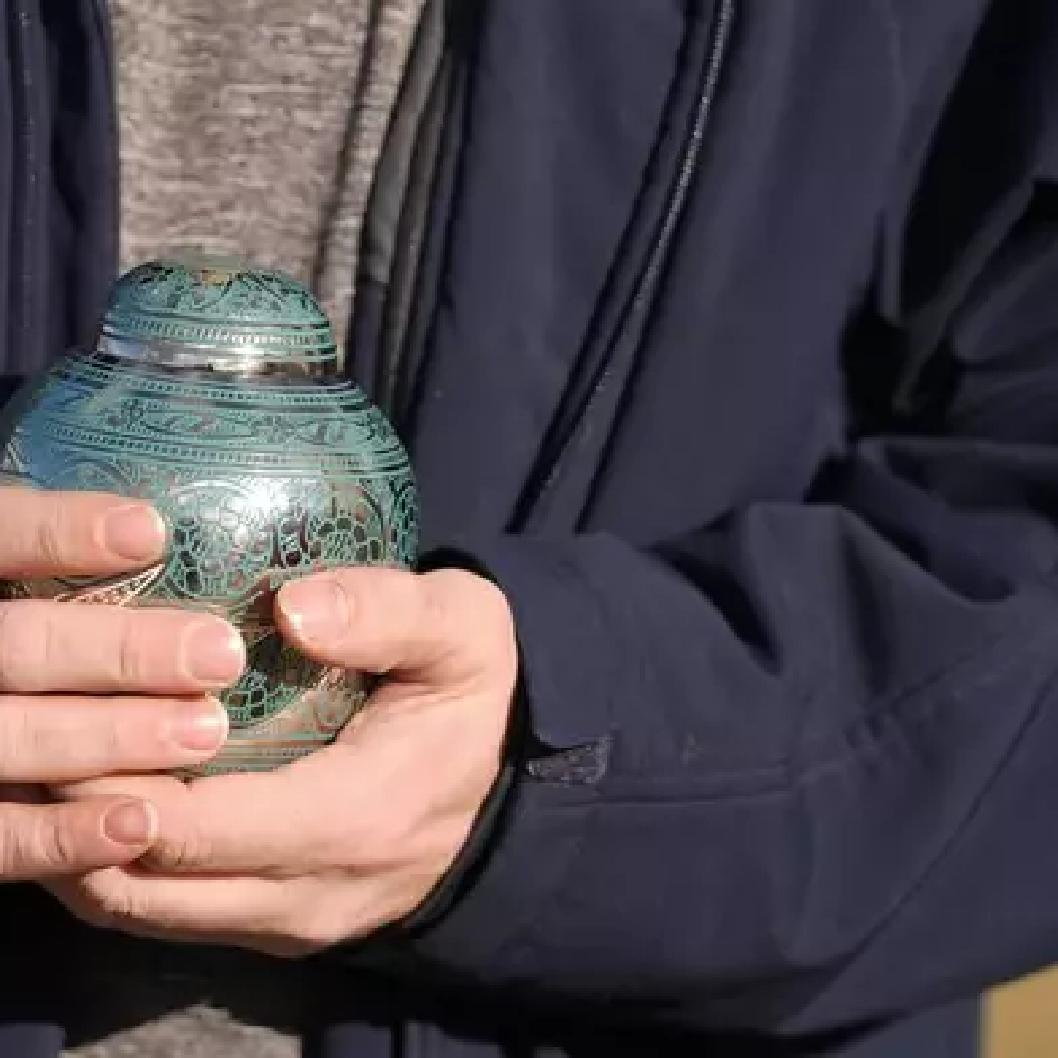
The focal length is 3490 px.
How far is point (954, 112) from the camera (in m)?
0.806
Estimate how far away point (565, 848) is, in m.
0.744
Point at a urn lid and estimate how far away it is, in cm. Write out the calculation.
Location: (219, 319)
Edge pixels: (106, 306), (333, 336)
Size in the image = √((333 − 106)² + (336 − 306)²) = 229 px
Actual size ≈ 4.8 cm
Depth = focal length × actual size / size in the image = 3490 × 4.8 / 229 = 73.2 cm
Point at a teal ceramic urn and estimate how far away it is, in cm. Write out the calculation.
Location: (225, 470)
Edge pixels: (133, 271), (338, 730)
Size in the image = √((338 − 133)² + (730 − 271)²) = 503 px
Actual size ≈ 10.4 cm
Depth = focal length × actual size / size in the image = 3490 × 10.4 / 503 = 72.2 cm
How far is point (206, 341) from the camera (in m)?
0.727
